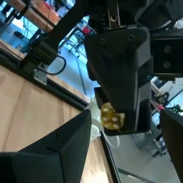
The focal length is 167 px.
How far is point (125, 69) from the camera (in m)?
0.125
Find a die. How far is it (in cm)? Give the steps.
Location: (112, 118)
Edge pixels: (101, 116), (124, 116)
Size in pixels = 124 - 101 = 23 px
True size ≈ 1.5 cm
Distance = focal length · true size / size in pixels = 167 · 1.5 / 23 = 10.9 cm
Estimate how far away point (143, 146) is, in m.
3.605
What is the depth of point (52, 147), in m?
0.061
